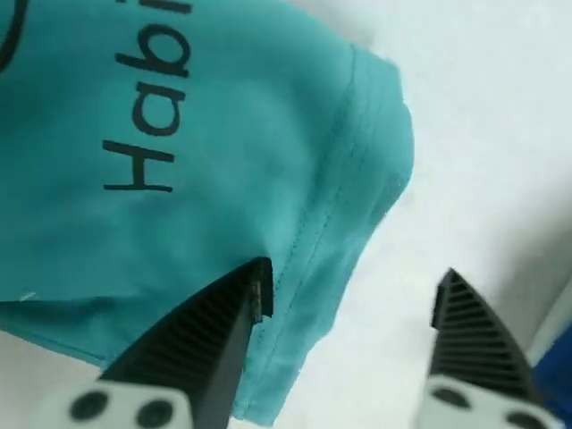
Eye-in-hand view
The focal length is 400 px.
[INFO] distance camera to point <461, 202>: 5.6 inches.
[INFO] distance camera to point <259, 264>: 5.0 inches.
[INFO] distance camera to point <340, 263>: 5.5 inches.
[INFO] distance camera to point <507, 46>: 4.7 inches.
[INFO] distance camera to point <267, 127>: 4.8 inches.
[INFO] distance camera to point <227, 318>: 4.0 inches.
